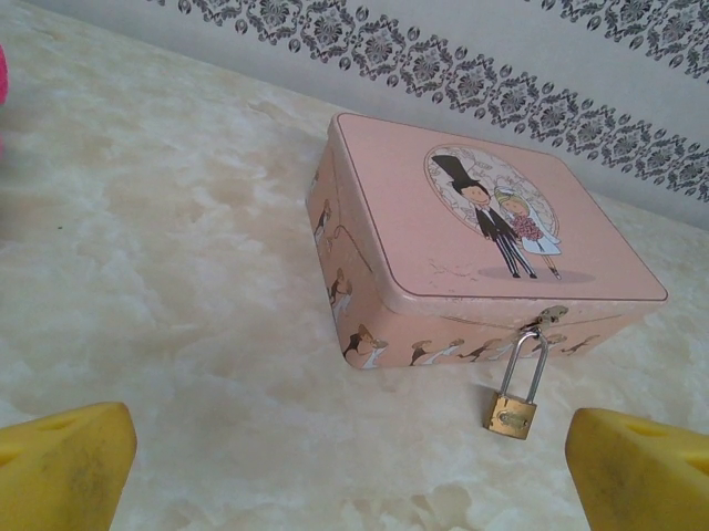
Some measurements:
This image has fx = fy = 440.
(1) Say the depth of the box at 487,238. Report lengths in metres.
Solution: 0.29 m
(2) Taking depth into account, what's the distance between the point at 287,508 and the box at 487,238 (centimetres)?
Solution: 20 cm
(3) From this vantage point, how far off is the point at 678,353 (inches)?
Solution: 17 in
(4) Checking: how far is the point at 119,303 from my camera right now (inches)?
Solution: 10 in
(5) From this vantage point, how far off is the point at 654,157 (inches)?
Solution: 23 in
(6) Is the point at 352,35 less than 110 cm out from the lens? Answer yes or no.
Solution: Yes
